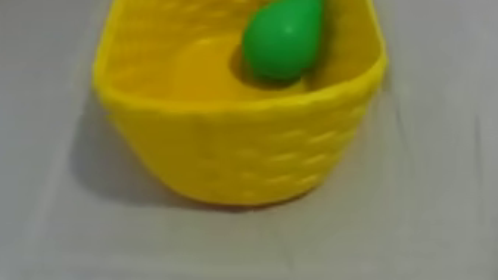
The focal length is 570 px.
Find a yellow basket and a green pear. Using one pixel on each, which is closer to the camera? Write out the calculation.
Yellow basket: at (223, 148), depth ≈ 35.2 cm
Green pear: at (285, 34), depth ≈ 45.2 cm
Comparison: 35.2 < 45.2
Closer: yellow basket
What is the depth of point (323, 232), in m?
0.413
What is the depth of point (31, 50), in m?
0.556
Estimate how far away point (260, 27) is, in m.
0.454
